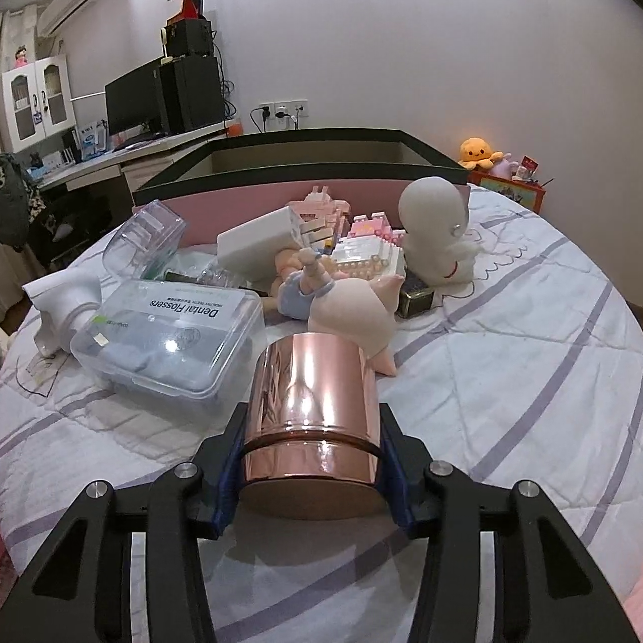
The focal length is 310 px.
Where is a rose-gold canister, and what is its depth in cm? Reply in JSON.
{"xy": [312, 440], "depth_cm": 8.0}
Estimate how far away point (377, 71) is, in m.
0.940
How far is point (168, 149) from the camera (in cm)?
93.2
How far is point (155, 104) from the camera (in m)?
1.122
